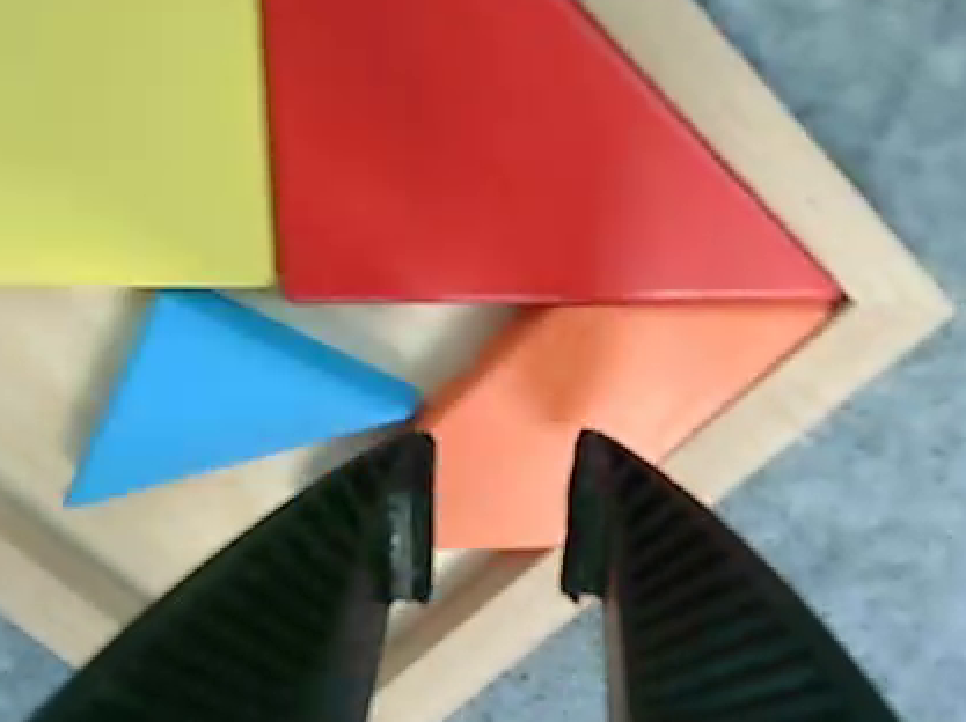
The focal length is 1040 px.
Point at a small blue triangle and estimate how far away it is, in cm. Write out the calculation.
Position in the image: (214, 392)
Edges: (201, 293), (245, 461)
Apparent size = √((245 − 201)² + (461 − 293)²) = 174 px
Actual size ≈ 2.3 cm
Distance from the camera = focal length × actual size / apparent size = 1040 × 2.3 / 174 = 13.7 cm
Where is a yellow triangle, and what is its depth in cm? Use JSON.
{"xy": [61, 86], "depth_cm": 11.9}
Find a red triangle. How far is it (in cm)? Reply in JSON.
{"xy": [457, 86], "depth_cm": 11.8}
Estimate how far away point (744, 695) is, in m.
0.08
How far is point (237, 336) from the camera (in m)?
0.13
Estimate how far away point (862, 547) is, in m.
0.15
